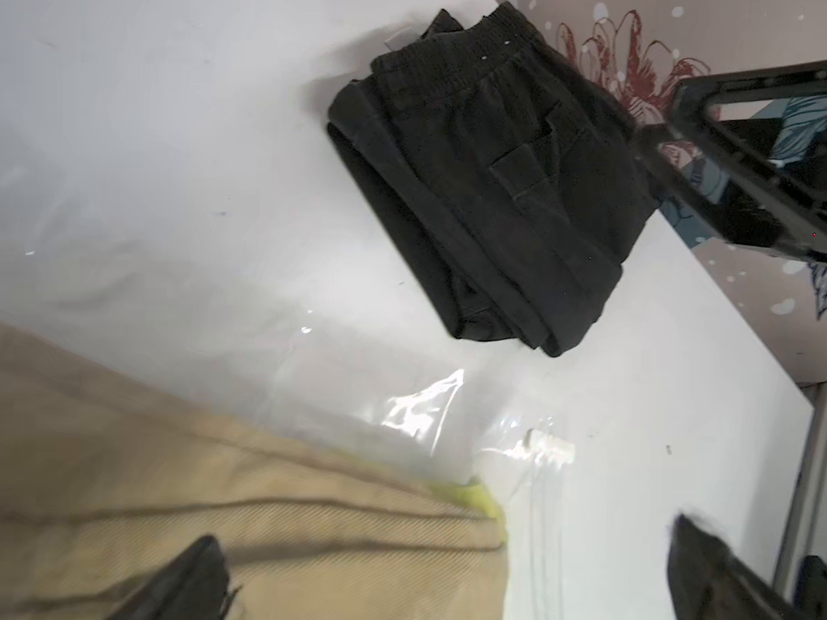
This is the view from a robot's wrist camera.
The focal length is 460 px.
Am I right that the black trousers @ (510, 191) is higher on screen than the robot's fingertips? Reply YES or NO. YES.
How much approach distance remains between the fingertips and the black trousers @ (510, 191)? I'd say 290 millimeters.
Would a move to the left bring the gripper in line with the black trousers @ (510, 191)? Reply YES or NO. NO
